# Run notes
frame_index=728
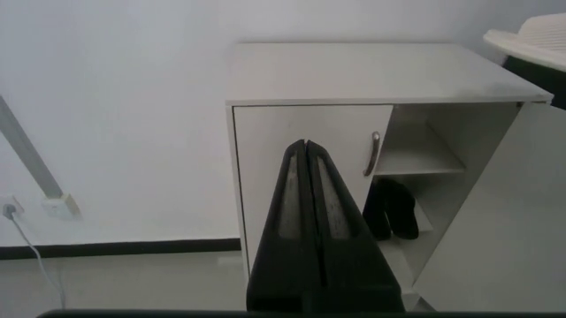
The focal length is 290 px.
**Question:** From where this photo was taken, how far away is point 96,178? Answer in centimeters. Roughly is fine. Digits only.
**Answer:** 82

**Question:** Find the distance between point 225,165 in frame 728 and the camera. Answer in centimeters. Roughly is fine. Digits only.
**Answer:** 81

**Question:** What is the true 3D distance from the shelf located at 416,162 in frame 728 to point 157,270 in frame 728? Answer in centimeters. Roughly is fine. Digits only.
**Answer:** 89

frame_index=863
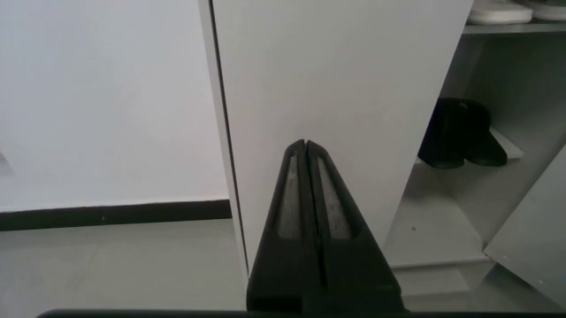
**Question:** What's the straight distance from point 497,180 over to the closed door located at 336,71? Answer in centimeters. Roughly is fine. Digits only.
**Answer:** 45

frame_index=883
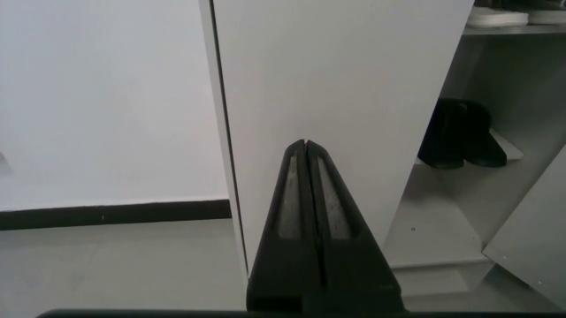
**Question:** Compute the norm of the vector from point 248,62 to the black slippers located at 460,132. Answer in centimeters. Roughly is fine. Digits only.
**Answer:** 42

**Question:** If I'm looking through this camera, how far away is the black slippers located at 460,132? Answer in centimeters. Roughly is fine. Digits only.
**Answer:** 50

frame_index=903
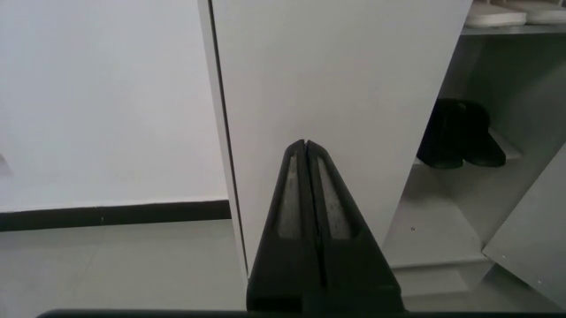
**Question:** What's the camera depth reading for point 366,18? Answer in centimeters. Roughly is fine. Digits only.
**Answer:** 25

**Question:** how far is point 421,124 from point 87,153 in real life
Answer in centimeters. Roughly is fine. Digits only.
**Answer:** 66

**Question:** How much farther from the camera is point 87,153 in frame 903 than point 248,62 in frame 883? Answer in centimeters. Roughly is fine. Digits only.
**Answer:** 37

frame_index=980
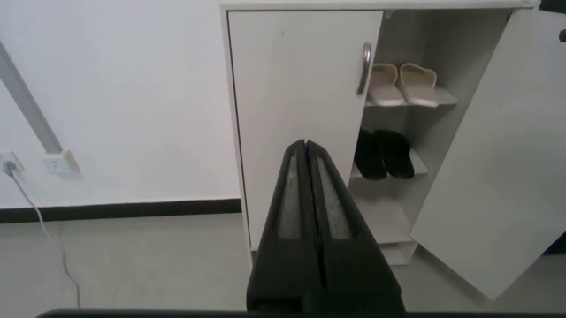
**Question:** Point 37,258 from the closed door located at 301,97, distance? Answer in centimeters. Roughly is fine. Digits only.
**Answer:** 102

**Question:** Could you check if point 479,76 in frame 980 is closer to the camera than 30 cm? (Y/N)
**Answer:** N

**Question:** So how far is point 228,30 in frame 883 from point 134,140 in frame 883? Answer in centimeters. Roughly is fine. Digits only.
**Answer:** 48

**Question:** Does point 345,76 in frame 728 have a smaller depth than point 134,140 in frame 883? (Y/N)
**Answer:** Y

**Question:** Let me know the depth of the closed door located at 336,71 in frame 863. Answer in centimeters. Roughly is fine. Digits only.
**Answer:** 28

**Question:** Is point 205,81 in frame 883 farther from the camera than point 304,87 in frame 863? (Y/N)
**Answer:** Y

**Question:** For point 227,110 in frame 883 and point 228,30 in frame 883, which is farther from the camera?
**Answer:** point 227,110 in frame 883

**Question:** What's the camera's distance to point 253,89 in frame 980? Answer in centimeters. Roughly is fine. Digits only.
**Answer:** 48

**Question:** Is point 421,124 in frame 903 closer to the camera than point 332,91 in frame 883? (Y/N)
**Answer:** N

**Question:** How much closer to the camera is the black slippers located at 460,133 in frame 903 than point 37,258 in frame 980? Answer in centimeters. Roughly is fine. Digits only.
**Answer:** 44

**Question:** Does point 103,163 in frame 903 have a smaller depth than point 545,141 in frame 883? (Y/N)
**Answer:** N

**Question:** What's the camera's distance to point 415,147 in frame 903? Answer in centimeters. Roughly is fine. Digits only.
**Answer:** 36

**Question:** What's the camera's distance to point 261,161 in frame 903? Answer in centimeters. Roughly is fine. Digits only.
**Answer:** 33

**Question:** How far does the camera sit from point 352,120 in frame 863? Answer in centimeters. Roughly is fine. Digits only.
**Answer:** 32

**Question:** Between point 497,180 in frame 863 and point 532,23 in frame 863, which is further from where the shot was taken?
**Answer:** point 497,180 in frame 863

